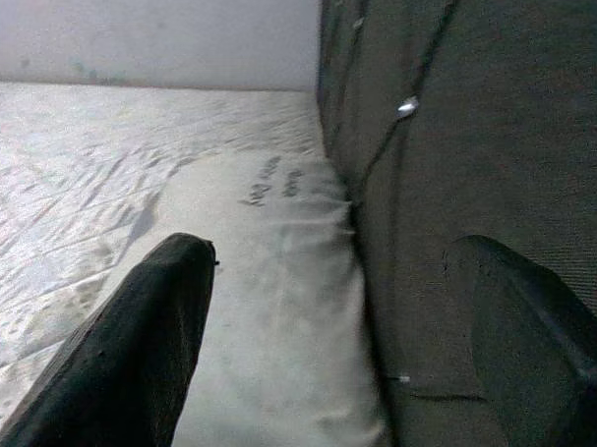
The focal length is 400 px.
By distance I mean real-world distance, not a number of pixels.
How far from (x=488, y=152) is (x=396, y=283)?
0.547ft

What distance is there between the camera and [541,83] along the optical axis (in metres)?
0.164

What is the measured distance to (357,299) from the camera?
16.78 inches

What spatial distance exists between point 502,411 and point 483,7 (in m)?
0.214

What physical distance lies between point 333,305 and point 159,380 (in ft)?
1.129

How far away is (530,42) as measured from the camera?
173 mm

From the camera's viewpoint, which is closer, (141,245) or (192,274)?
(192,274)

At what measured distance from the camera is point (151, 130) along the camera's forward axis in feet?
3.656

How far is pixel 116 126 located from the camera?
113.1 centimetres

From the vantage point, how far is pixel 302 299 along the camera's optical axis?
15.61 inches

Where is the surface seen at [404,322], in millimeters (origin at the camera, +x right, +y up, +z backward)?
(85, -79, -319)

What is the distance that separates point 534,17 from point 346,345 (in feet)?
0.926

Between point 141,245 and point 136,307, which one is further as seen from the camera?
point 141,245

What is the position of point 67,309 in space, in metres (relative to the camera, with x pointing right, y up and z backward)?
(-0.336, -0.126, -0.583)

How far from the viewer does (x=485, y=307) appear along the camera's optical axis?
88 mm

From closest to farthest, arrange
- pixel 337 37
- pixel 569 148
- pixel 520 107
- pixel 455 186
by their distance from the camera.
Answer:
pixel 569 148
pixel 520 107
pixel 455 186
pixel 337 37

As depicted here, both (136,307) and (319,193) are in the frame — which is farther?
(319,193)

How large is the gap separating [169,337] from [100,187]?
2.919 ft

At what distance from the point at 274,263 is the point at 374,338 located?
0.415 ft

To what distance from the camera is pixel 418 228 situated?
0.296 meters

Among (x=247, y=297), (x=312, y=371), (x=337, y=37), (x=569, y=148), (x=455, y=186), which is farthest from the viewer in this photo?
(x=337, y=37)

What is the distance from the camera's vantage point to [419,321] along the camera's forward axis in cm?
28.8

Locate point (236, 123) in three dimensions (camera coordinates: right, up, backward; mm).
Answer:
(-180, 291, -1162)
